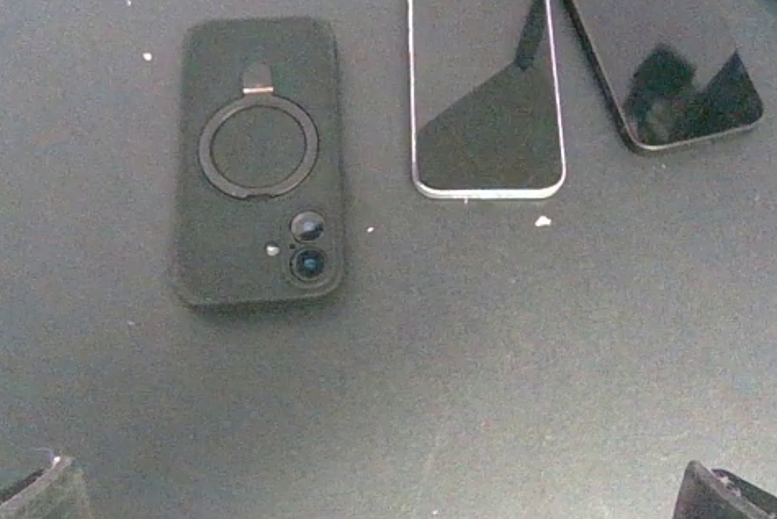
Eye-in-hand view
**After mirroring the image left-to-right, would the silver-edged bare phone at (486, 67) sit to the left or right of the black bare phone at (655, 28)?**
right

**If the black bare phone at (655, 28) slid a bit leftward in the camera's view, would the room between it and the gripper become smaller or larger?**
smaller

